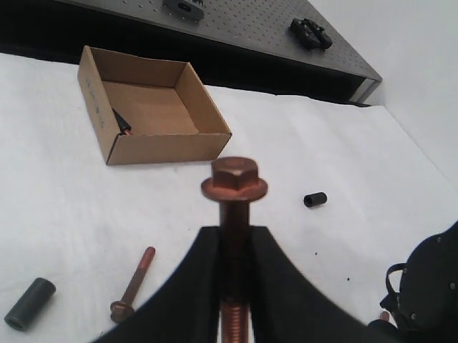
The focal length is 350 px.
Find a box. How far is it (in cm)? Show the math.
Location: (154, 146)
Edge pixels: (85, 106), (212, 101)
Size in pixels = √((212 - 85)² + (106 - 101)²) = 127 px
True size ≈ 15.8 cm
Distance = focal length × true size / size in pixels = 350 × 15.8 / 127 = 43.5 cm
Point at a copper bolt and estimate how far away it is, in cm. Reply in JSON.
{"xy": [234, 187], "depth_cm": 9.9}
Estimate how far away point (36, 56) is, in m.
0.47
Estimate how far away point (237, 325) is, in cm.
11.2
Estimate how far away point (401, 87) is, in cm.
88.0
